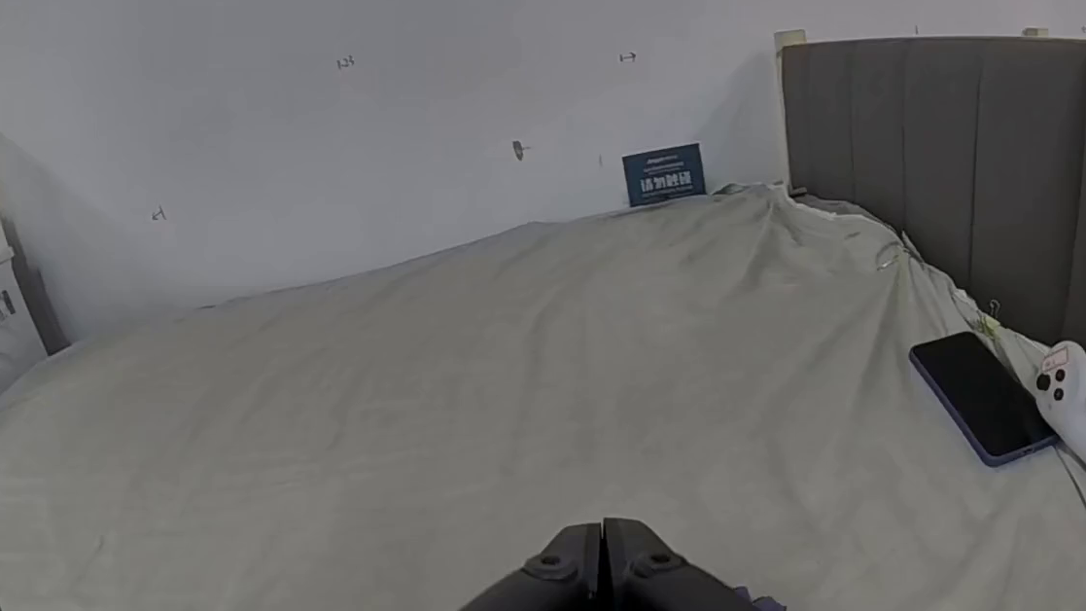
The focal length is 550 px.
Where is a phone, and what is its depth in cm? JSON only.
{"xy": [972, 381], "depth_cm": 43.1}
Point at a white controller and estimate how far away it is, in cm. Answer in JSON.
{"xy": [1063, 387], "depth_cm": 33.7}
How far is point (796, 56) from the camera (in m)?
0.97
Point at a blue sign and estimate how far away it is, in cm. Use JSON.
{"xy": [654, 174], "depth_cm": 122.1}
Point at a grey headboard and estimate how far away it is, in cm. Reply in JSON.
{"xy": [1004, 159], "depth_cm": 46.3}
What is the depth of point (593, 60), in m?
1.12
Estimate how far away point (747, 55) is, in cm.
113.9
